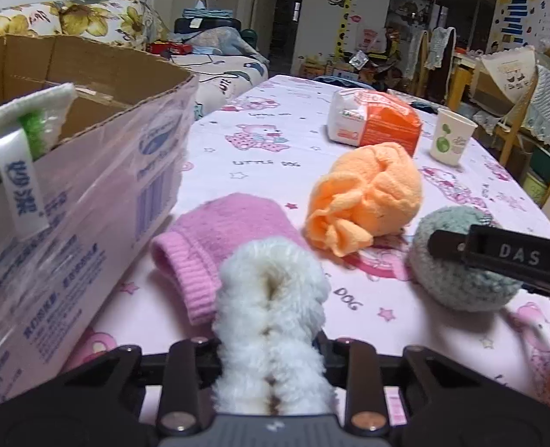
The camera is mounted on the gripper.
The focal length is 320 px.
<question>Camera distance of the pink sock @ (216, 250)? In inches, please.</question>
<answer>Around 5.6 inches.</answer>
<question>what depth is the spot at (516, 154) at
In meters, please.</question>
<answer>Depth: 1.378 meters.</answer>
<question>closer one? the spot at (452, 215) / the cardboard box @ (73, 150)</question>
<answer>The cardboard box @ (73, 150), I think.</answer>
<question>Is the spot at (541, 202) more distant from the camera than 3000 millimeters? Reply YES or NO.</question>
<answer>NO</answer>
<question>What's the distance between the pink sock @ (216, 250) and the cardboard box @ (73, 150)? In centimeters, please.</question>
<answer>About 8.0 centimeters apart.</answer>
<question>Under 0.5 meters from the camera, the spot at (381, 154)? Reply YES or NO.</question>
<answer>YES</answer>
